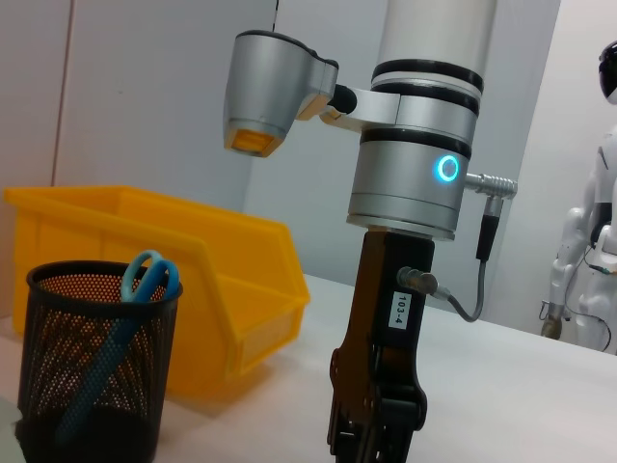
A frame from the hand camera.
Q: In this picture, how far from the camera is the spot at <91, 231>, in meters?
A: ~0.435 m
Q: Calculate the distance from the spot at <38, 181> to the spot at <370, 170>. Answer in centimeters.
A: ~34.4 cm
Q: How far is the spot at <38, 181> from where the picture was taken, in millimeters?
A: ~520 mm
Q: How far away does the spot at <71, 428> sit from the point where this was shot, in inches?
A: ~12.1 in
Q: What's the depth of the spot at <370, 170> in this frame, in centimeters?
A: ~30.4 cm
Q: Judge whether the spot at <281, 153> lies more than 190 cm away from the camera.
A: nope
